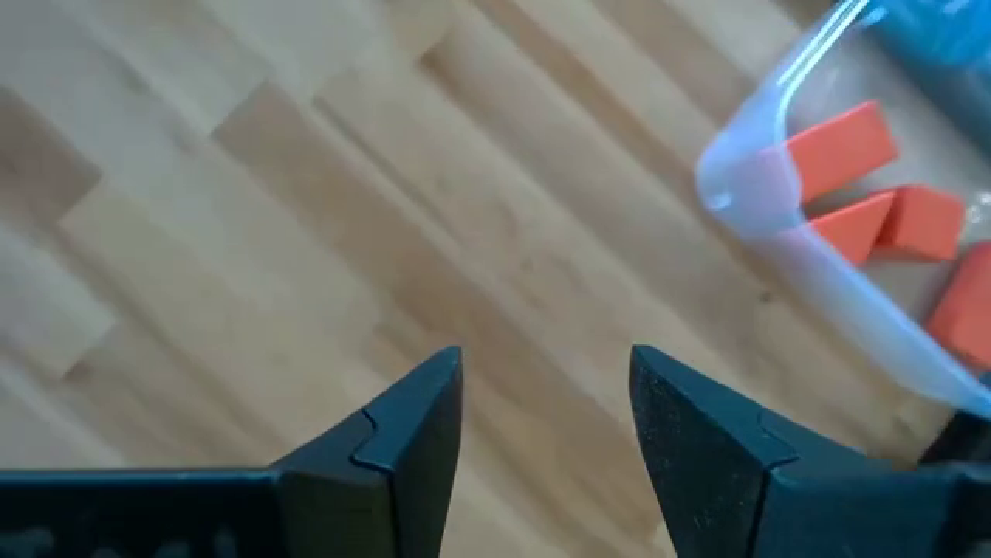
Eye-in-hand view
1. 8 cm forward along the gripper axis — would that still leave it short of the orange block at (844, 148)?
Yes.
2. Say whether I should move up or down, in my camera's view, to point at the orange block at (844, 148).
up
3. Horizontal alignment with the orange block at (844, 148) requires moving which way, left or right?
right
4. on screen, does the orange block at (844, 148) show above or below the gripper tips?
Above.
